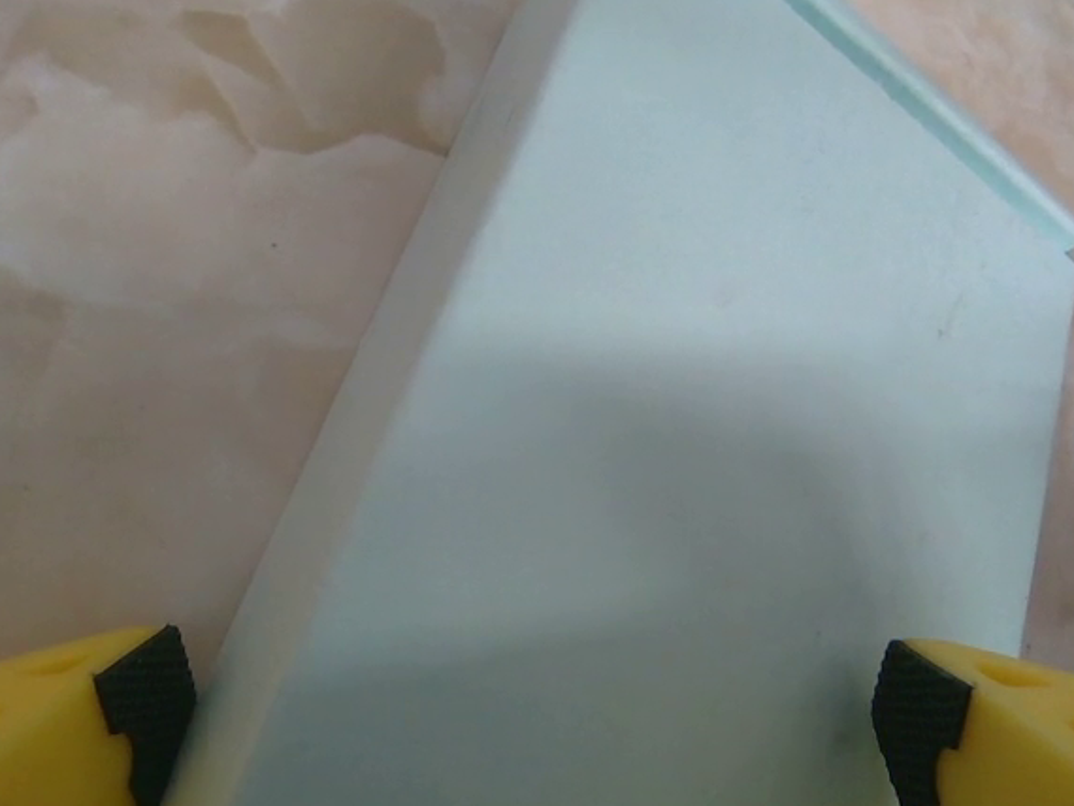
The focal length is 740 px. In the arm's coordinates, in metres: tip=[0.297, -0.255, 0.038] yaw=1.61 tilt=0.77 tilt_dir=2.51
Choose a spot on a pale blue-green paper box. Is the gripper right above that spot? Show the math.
Pale blue-green paper box: at (692, 473)
Where the gripper would land: (534, 672)
Error right in the image ≈ 0.011 m
Error up in the image ≈ 0.025 m
Image right, in the arm's axes = (cos(yaw), sin(yaw)) = (cos(1.61), sin(1.61)) = (-0.039, 0.999)
Image up, in the arm's axes = (-sin(yaw), cos(yaw)) = (-0.999, -0.039)
Move = error right × image right + error up × image up = 0.011 × (-0.039, 0.999) + 0.025 × (-0.999, -0.039) = (-0.025, 0.010) m
New position = tip + move = (0.297, -0.255) + (-0.025, 0.010) = (0.272, -0.245) m
Distance to move = √((-0.025)² + 0.010²) = 0.027 m
Lined up (within 0.02 m)? 0.027 ≥ 0.02, so no
